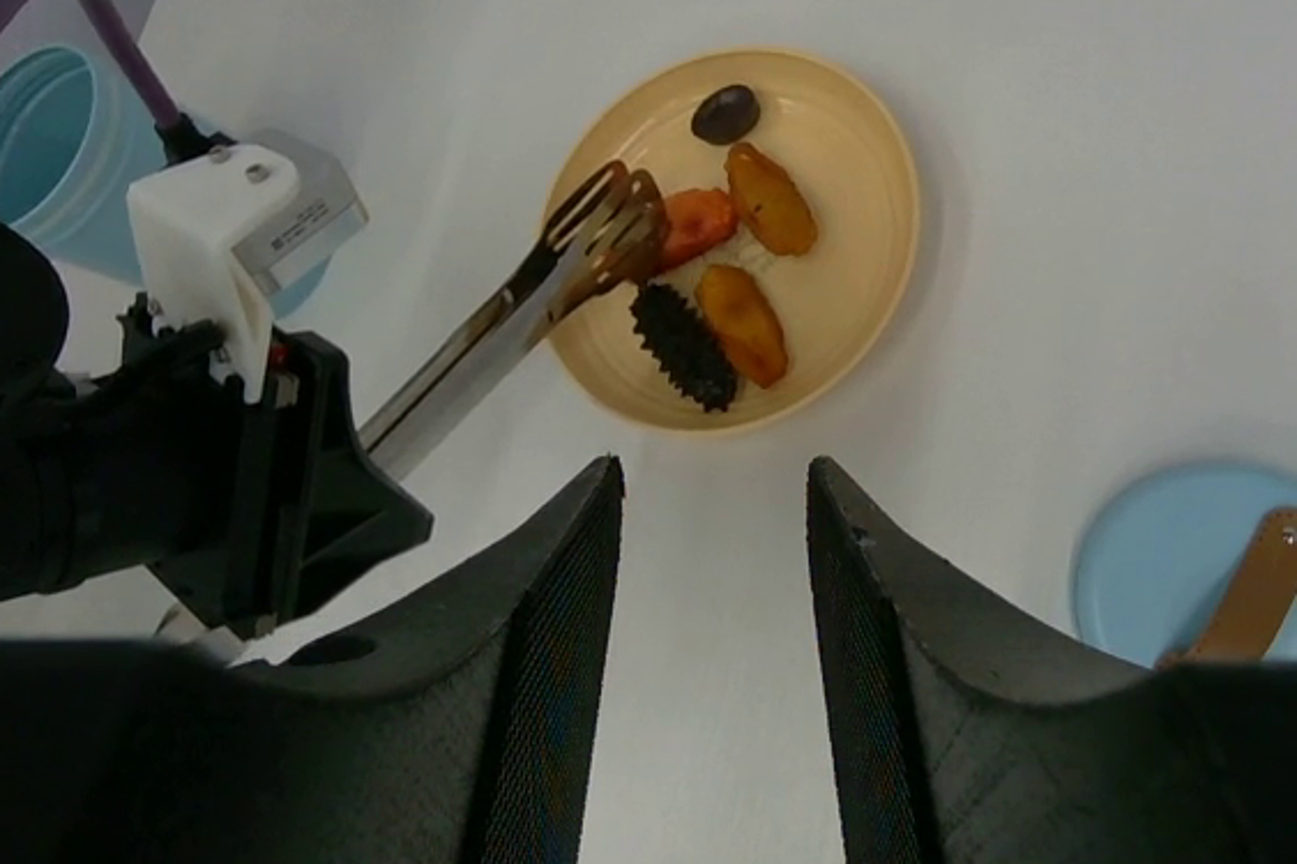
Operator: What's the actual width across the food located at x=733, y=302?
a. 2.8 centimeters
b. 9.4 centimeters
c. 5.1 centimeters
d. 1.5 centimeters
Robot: a. 2.8 centimeters
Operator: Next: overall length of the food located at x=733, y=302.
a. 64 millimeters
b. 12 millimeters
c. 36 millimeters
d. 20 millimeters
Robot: a. 64 millimeters
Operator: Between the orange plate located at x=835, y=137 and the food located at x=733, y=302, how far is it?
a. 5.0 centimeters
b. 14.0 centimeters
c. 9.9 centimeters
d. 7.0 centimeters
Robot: c. 9.9 centimeters
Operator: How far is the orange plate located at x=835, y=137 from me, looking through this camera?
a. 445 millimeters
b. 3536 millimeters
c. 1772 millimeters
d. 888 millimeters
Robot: a. 445 millimeters
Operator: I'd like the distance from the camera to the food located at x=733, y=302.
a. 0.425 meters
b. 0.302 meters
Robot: a. 0.425 meters
